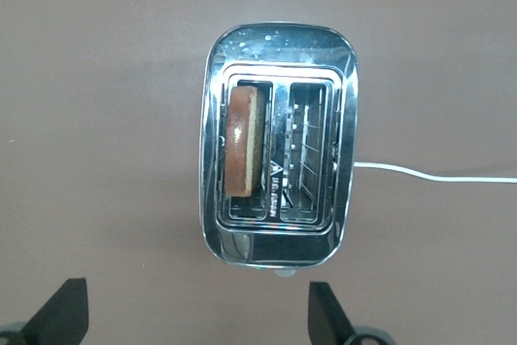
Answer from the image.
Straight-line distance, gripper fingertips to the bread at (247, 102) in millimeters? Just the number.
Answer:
198
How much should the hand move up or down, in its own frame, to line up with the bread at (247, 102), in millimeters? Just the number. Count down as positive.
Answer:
-84
